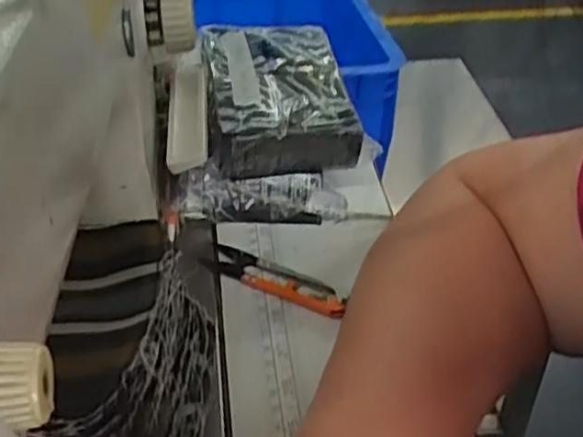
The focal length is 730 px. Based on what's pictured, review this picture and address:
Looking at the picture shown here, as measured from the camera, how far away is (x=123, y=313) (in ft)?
1.08

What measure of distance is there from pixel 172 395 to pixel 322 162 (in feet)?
0.67

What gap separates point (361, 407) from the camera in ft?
0.94

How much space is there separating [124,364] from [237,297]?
0.449ft

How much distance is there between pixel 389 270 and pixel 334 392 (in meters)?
0.09

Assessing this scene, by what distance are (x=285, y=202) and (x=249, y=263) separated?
5.3 centimetres

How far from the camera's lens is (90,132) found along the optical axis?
1.063ft

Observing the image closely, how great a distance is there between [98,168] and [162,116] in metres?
0.14

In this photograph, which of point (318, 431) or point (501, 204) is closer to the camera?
point (318, 431)

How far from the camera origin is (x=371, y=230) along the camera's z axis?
0.47m

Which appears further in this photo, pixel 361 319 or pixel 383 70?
pixel 383 70

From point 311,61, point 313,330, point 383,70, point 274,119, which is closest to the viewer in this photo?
point 313,330

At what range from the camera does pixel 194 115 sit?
1.566 ft

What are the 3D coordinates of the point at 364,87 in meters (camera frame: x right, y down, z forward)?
(0.078, -0.140, 0.779)

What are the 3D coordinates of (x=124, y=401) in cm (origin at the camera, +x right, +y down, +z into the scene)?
(-6.5, 7.1, 28.2)

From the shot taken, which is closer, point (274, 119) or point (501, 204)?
point (501, 204)

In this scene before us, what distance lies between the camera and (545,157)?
14.57 inches

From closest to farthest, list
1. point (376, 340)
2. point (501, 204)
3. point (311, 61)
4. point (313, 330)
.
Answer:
1. point (376, 340)
2. point (501, 204)
3. point (313, 330)
4. point (311, 61)

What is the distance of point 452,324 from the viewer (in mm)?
332

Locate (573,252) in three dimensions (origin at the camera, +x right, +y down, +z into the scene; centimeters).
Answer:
(13.4, 1.6, 34.7)

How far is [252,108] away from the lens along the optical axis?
0.47 m

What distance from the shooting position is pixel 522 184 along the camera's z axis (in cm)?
36.9
